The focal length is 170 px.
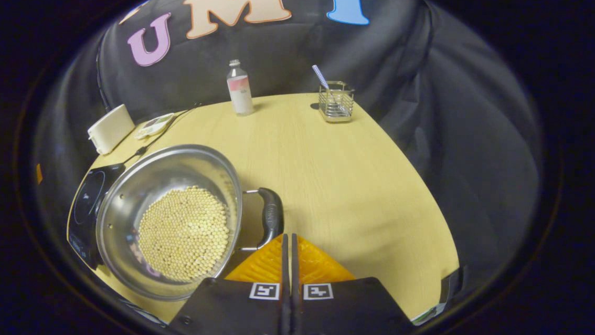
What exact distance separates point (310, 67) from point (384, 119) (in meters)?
0.449

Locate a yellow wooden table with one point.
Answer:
[352, 185]

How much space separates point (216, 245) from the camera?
17.9cm

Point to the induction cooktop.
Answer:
(84, 211)

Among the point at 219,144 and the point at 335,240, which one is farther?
the point at 219,144

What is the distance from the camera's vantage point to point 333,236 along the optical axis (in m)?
0.202

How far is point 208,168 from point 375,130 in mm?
380

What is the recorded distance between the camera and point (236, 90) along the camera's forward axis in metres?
0.407

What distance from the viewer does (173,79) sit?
1.544ft

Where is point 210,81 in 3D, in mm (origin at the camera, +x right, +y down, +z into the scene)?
(-341, -389, 527)

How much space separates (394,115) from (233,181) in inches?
31.29

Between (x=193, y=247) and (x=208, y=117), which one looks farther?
(x=208, y=117)

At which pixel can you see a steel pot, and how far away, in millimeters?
(168, 217), 207 millimeters

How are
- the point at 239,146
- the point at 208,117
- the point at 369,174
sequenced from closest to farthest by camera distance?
the point at 369,174 → the point at 239,146 → the point at 208,117

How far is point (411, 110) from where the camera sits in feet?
2.043

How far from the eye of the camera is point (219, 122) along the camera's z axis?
18.10 inches

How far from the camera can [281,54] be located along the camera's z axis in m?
0.475

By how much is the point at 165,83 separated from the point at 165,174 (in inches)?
23.06

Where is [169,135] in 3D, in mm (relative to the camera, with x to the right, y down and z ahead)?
(-423, -123, 435)

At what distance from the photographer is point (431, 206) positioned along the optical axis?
0.216 m
